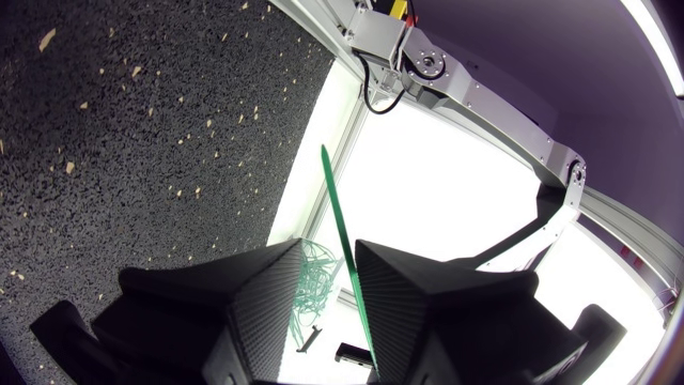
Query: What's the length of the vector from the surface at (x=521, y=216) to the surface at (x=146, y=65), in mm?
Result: approx 925 millimeters
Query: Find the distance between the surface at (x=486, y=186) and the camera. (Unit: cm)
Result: Its depth is about 64.8 centimeters.
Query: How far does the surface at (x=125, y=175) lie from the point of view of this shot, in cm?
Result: Maybe 10.1 centimeters.
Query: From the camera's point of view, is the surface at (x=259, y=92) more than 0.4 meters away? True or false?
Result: false
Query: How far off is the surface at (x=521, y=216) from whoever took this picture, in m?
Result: I'd say 0.629 meters.
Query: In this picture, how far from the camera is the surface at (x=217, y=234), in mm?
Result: The depth is 237 millimeters.
